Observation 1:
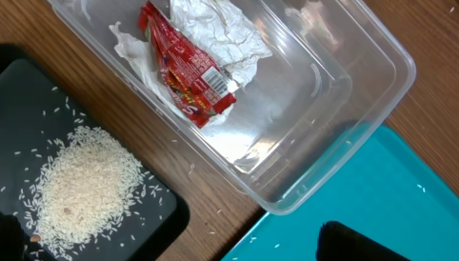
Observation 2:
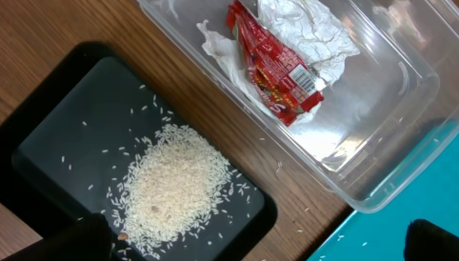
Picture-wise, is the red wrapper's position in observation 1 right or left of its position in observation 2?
Left

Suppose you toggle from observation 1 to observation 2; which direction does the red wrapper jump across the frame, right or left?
Right

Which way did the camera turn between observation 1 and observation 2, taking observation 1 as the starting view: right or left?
Left

